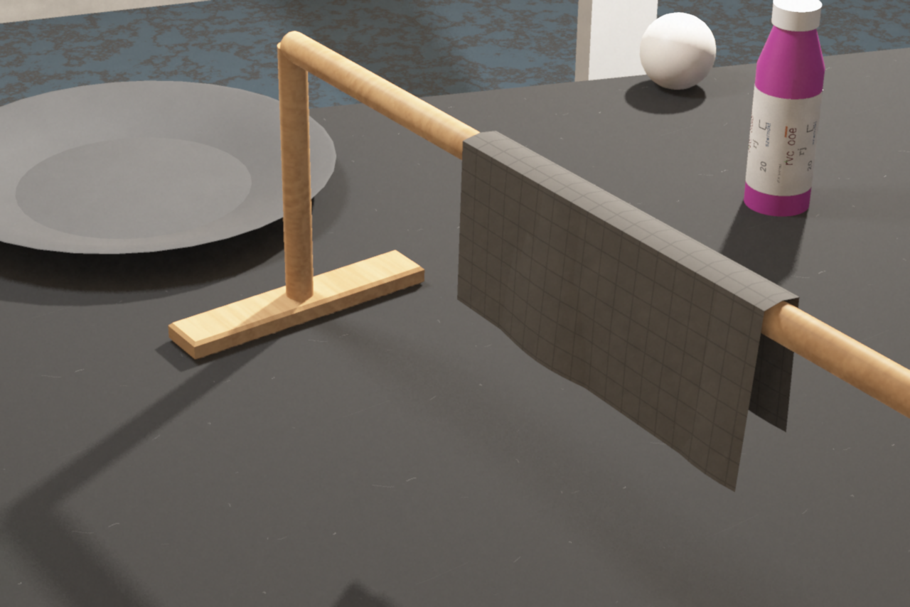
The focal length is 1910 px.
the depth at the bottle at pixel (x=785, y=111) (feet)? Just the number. 4.0
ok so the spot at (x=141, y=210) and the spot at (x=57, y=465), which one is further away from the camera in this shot spot at (x=141, y=210)
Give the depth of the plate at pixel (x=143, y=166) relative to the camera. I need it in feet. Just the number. 4.3
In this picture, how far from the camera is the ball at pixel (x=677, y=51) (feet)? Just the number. 4.6
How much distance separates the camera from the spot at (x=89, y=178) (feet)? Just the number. 4.2
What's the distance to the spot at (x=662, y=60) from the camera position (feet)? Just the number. 4.6
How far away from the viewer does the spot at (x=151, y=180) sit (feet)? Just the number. 4.2
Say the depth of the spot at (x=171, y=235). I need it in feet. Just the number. 4.0
